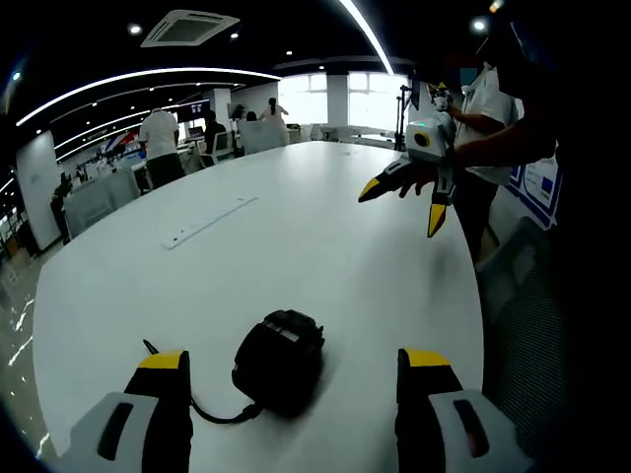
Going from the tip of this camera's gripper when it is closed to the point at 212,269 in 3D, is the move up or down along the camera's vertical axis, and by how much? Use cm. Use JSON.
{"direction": "up", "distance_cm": 2.7}

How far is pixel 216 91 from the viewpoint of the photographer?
4986 millimetres

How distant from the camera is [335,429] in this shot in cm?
13.9

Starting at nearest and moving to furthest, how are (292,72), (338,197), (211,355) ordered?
(211,355), (338,197), (292,72)

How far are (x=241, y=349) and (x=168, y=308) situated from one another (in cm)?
19.2

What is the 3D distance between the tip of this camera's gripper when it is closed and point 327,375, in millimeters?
103

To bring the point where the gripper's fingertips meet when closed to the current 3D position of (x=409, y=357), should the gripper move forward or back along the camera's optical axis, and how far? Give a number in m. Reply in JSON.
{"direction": "back", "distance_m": 0.030}

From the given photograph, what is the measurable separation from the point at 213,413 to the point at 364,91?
254.25 inches

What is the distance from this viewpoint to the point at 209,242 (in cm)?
39.4

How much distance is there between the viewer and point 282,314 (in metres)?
0.160

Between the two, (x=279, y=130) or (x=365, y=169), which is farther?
(x=279, y=130)

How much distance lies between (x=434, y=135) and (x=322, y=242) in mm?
271

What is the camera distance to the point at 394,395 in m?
0.161

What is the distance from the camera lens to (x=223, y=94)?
17.185 feet

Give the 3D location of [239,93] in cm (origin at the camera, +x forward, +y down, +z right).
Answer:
(580.2, -580.7, -238.6)

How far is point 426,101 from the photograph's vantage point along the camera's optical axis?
142.74 inches

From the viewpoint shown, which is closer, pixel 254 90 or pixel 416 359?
pixel 416 359

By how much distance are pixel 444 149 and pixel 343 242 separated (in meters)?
0.246

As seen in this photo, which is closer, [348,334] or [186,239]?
[348,334]

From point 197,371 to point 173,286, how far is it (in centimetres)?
16.5

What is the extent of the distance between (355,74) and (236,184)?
20.004ft

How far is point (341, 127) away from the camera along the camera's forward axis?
4953 millimetres

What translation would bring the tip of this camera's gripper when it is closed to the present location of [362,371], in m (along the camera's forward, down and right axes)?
(0.074, 0.069, 0.058)

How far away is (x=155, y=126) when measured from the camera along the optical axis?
2155 millimetres

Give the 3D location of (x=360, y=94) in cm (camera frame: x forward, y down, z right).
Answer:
(444.4, -435.4, 156.1)

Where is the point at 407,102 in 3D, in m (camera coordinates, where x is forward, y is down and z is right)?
(1.819, -1.786, 1.249)

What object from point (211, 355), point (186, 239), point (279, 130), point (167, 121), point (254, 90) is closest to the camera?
point (211, 355)
